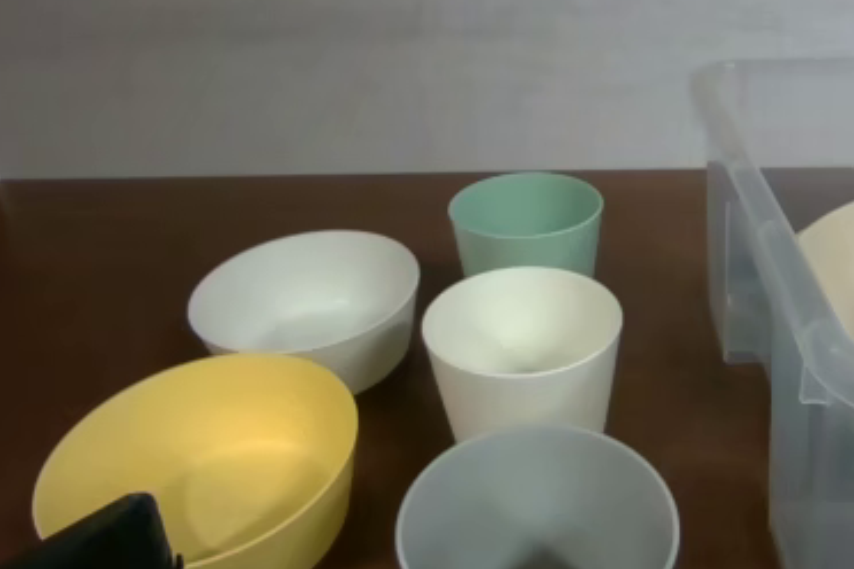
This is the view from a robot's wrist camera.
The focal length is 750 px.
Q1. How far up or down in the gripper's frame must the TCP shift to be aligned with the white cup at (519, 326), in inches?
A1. down: 4

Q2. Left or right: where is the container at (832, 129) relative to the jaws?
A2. right

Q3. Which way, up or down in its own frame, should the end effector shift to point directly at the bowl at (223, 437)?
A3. down

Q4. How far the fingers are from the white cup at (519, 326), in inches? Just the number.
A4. 9

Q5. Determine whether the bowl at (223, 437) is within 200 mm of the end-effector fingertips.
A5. No

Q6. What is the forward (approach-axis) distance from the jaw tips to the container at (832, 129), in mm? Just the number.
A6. 321

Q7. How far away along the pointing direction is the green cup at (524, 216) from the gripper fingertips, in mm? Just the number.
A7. 310

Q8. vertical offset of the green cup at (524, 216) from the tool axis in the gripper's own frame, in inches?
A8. down: 3

